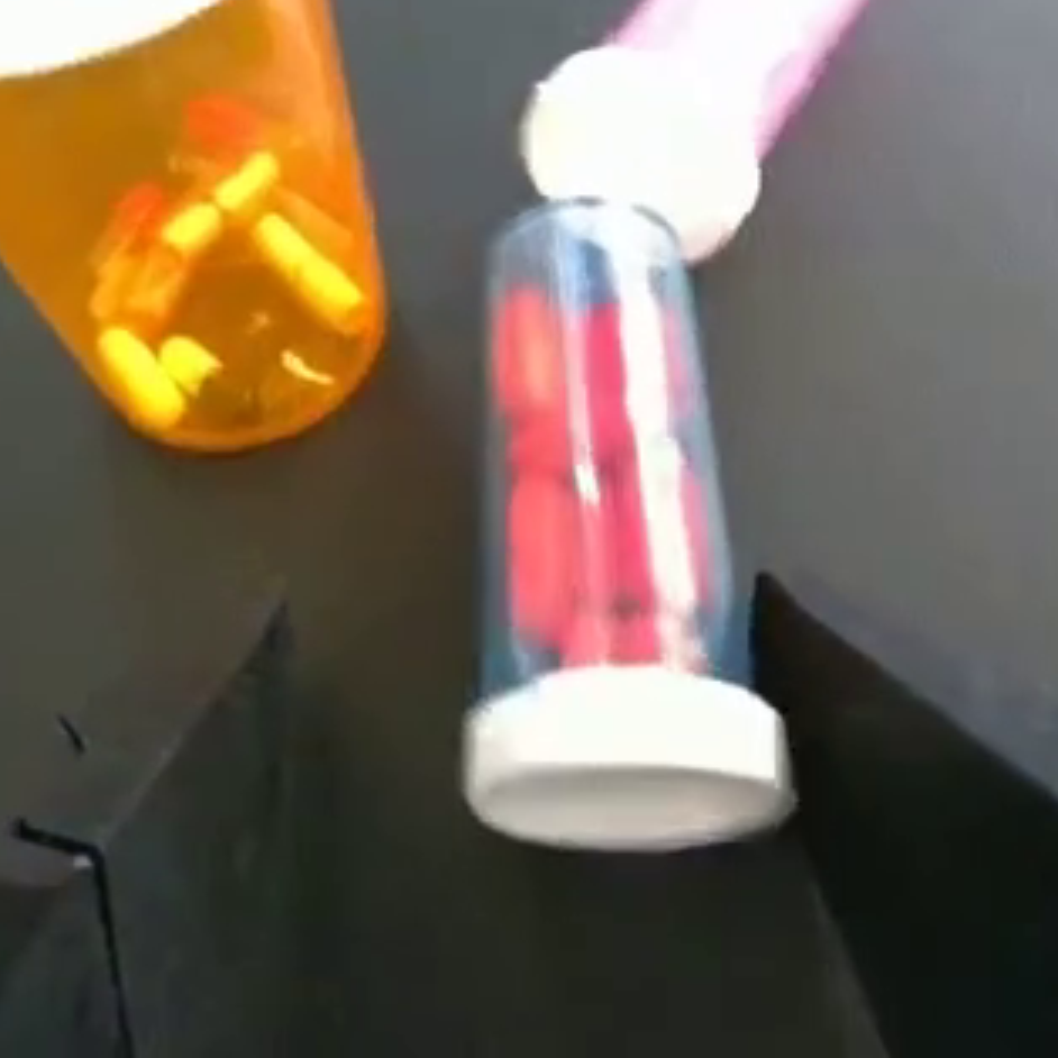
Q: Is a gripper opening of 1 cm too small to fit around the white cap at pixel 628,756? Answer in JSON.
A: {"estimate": true}
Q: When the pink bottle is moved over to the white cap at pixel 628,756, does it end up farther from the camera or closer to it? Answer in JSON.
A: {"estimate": "closer"}
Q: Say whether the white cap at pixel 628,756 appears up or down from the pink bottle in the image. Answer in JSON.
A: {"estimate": "down"}
